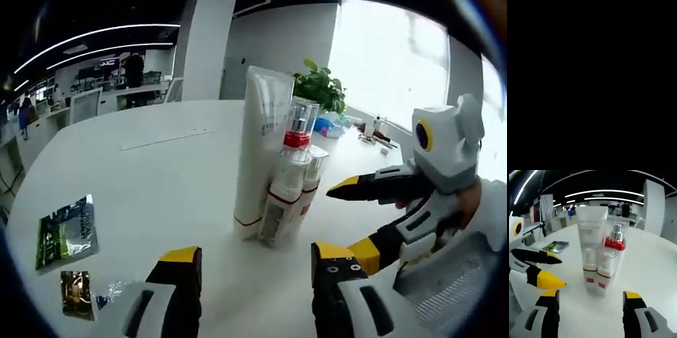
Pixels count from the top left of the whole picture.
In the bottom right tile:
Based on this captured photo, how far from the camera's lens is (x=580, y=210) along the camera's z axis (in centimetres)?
11.6

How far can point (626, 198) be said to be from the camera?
294.6cm

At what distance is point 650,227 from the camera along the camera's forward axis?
6.455ft

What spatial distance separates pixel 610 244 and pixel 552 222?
3.902 m

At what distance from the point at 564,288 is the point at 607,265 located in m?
0.148

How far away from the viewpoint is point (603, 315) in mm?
122

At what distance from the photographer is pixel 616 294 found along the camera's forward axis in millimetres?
167

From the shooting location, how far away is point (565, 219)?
282.5 cm

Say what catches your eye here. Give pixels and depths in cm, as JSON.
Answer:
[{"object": "red-collared bottle", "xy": [612, 257], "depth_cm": 10.2}, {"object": "tube", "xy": [591, 229], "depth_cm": 12.6}]

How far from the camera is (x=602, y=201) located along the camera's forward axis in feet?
10.937

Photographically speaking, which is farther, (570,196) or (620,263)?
(570,196)

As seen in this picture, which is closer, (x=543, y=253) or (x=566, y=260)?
(x=543, y=253)

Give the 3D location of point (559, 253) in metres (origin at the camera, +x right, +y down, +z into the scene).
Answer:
(-0.160, -0.002, 0.330)

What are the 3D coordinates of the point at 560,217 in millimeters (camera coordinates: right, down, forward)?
(-1441, -1633, 2778)

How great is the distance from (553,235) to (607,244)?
0.609 m

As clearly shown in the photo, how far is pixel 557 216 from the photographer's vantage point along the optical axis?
2998 mm

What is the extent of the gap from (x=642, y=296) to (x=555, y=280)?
22.1cm

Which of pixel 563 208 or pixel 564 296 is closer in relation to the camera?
pixel 564 296
